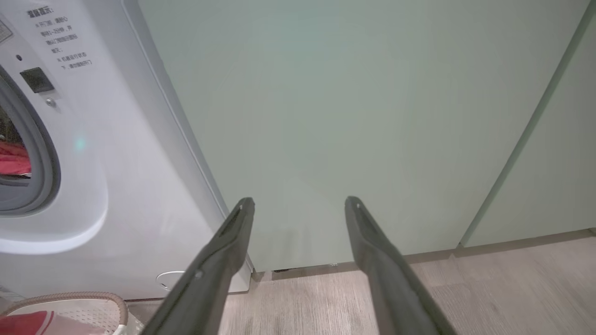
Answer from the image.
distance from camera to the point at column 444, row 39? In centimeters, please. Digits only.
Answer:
21.9
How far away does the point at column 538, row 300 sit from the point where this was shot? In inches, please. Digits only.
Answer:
18.2
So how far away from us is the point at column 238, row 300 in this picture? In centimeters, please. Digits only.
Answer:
53.9
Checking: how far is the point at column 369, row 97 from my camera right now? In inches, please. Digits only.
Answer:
9.9
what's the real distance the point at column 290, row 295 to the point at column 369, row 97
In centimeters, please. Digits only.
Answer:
46.5
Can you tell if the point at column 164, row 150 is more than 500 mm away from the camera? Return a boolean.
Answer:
False
